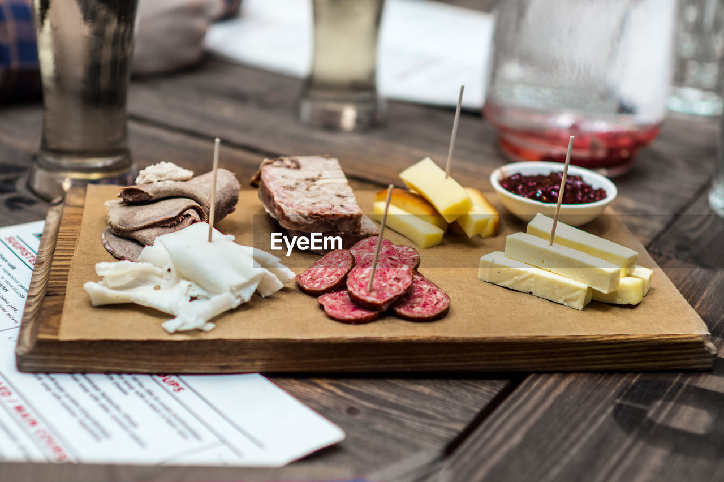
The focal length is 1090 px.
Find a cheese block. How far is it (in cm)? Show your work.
Pixel: (533, 280)
Edges: (481, 263), (589, 298)
Apparent size = √((589 - 481)² + (298 - 263)²) = 114 px
Physical size ≈ 6.5 cm
Depth = focal length × physical size / apparent size = 1090 × 6.5 / 114 = 62.1 cm
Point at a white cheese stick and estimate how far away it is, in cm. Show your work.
Pixel: (563, 261)
Edges: (505, 241), (620, 282)
Apparent size = √((620 - 505)² + (282 - 241)²) = 122 px
Physical size ≈ 6.8 cm
Depth = focal length × physical size / apparent size = 1090 × 6.8 / 122 = 60.8 cm
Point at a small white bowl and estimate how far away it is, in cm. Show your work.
Pixel: (550, 209)
Edges: (490, 183), (615, 198)
Apparent size = √((615 - 490)² + (198 - 183)²) = 126 px
Physical size ≈ 8.1 cm
Depth = focal length × physical size / apparent size = 1090 × 8.1 / 126 = 70.1 cm
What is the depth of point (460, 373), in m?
0.577
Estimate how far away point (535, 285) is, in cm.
61.5
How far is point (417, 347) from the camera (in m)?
0.568
